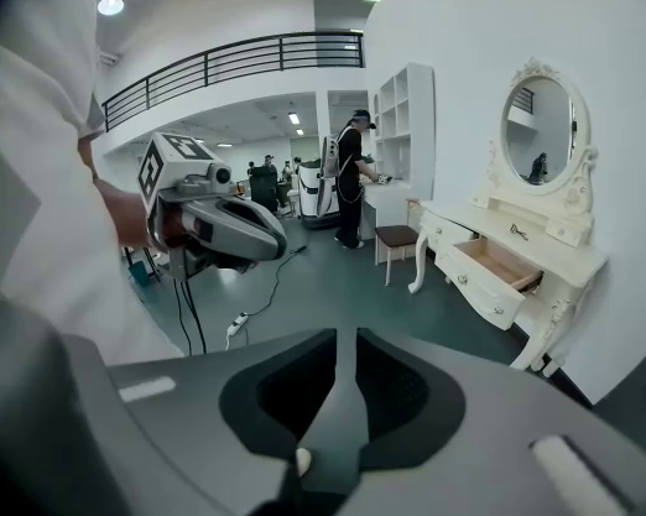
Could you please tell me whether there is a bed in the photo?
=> No, there isn't.
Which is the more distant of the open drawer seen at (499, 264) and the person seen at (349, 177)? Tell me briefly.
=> The person.
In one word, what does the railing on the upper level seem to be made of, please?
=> Metal
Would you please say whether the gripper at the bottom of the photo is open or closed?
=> The gripper is nearly closed, with only a narrow gap between its jaws.
